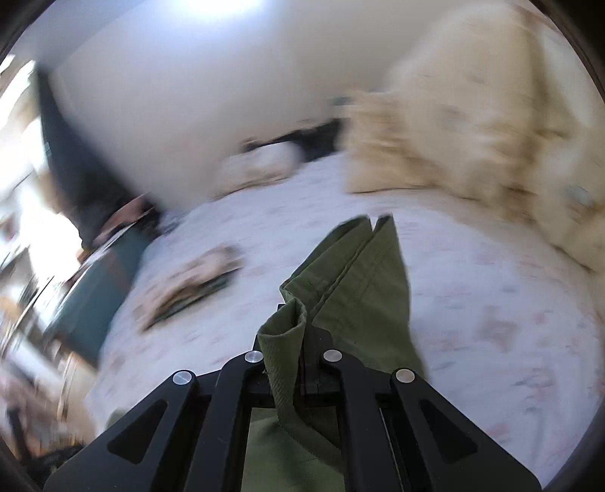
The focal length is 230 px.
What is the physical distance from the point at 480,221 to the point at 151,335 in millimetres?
804

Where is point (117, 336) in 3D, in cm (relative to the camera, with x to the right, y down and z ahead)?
(-54.4, 26.2, 53.2)

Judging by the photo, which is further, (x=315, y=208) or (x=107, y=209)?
(x=107, y=209)

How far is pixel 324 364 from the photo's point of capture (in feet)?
0.251

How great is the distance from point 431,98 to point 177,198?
5.111ft

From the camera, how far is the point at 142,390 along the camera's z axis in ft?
1.211

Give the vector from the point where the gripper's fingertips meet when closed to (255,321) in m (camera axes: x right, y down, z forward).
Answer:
(-0.072, 0.094, 0.291)

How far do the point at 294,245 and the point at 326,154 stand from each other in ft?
2.227

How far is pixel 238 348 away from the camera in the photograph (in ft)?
1.271

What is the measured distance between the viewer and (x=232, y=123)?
1.365 metres

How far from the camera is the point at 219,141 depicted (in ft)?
4.563

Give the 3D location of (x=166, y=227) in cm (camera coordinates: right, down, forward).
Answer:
(-75.7, -14.0, 123.5)

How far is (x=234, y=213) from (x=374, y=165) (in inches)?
24.52

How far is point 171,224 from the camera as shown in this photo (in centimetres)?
124.1

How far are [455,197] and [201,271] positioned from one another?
62.5 cm

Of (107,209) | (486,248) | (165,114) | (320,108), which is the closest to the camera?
(486,248)

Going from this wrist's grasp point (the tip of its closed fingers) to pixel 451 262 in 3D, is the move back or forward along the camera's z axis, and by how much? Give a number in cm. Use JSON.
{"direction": "forward", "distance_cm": 18.3}

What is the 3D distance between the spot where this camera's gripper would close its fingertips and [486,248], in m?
0.360

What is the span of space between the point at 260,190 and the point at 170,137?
0.826 meters

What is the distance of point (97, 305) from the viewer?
1.847 feet

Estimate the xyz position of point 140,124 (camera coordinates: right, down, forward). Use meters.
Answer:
(-1.018, -0.842, 1.130)

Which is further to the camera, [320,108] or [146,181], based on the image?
[320,108]

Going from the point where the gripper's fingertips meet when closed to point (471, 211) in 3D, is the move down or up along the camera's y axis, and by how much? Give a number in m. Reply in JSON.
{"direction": "up", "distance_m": 0.117}

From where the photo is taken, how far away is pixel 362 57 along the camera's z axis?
82.4 cm

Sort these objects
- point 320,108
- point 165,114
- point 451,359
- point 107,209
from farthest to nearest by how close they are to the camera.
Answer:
point 320,108, point 165,114, point 107,209, point 451,359

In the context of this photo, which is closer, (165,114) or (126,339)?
(126,339)

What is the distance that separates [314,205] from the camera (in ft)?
2.231
